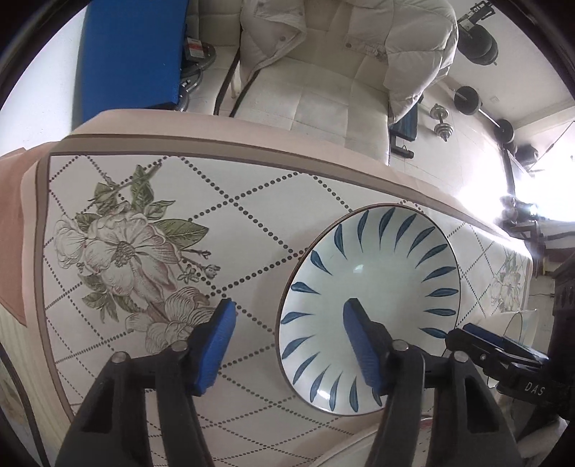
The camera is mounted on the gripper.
Operator: Who's farther from the camera here, the spot at pixel <195, 87> or the spot at pixel <244, 235>?
Robot: The spot at pixel <195, 87>
Operator: distance from camera to the spot at pixel <413, 142>, in millimetres?
Robot: 1040 mm
Operator: Compute the depth of the spot at pixel <304, 332> in camera coordinates. Answer in millimetres.
Robot: 157 mm
Operator: What is the depth value of the spot at pixel <345, 227>, in millimetres?
Robot: 150 mm
